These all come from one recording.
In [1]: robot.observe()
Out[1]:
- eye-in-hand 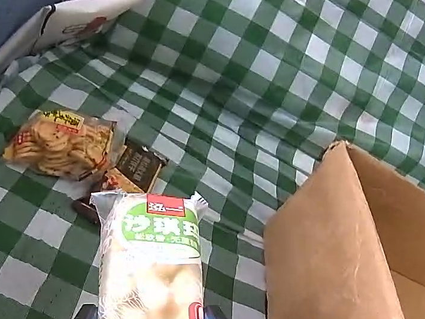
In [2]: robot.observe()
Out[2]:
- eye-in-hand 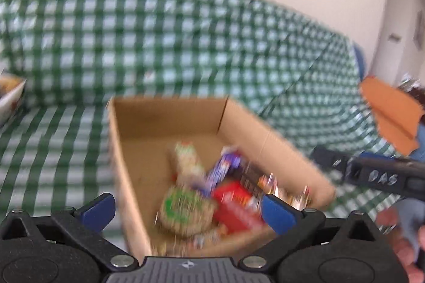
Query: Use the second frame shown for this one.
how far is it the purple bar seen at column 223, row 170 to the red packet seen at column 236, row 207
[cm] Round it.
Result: I get 9 centimeters.
